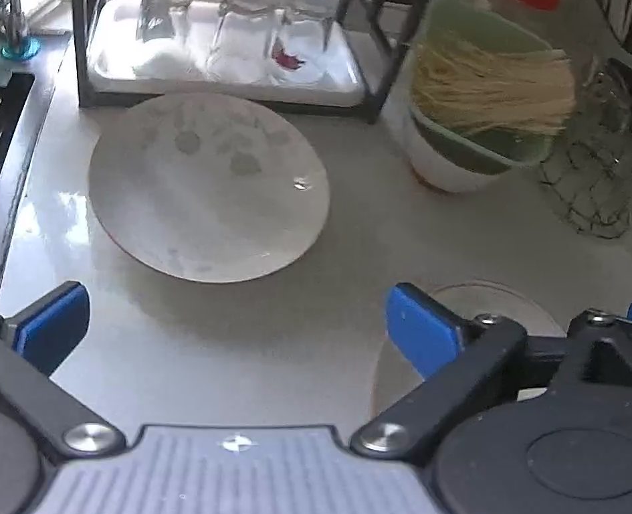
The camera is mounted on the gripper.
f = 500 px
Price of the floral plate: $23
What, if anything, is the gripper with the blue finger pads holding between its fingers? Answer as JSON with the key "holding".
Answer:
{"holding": null}
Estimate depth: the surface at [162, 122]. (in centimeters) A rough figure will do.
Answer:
around 39 cm
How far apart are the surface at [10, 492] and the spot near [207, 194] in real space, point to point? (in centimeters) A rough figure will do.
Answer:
around 36 cm
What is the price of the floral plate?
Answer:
It costs $23
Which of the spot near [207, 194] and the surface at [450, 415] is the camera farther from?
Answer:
the spot near [207, 194]
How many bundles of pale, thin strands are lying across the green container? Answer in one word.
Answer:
One
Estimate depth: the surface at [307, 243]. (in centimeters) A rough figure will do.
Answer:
around 35 cm
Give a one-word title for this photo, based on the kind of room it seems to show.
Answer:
Kitchen
